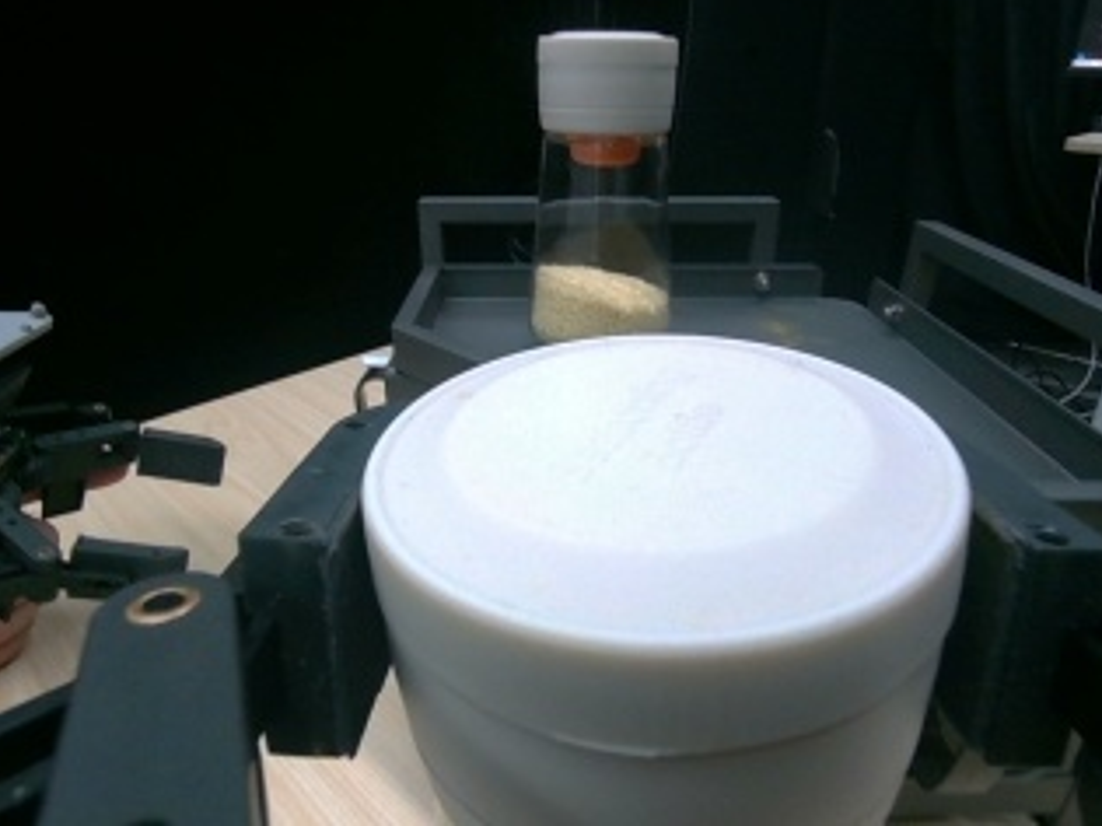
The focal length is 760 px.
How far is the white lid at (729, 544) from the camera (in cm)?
6.5
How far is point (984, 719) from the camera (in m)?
0.07
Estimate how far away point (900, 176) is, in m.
2.12
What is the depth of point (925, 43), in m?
1.96
